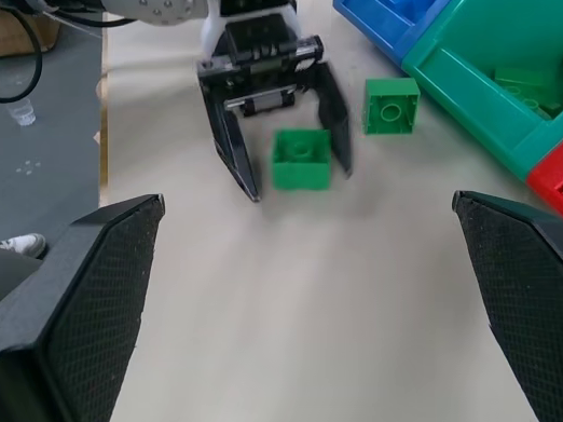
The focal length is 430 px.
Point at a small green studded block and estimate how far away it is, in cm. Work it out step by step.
Pixel: (390, 103)
Endpoints: (391, 79), (391, 133)
Apparent size = 133 − 79 = 54 px
Physical size ≈ 3.6 cm
Depth = focal length × physical size ÷ apparent size = 430 × 3.6 ÷ 54 = 28.7 cm
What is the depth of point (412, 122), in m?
0.28
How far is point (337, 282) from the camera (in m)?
0.21
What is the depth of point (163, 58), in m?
0.38
